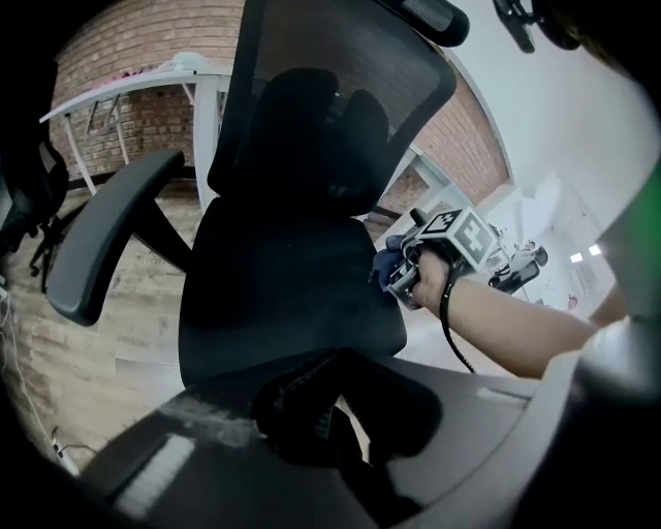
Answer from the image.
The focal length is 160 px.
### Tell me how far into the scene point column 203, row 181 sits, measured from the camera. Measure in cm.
It's 44.7cm away.

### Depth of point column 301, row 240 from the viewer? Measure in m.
The camera is 0.373m from point column 301, row 240.

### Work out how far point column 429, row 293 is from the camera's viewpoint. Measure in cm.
About 19.5cm from the camera.

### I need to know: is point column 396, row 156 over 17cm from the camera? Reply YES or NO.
YES

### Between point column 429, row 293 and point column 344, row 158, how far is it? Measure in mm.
It comes to 350mm.

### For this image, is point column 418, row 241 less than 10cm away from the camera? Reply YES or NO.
NO

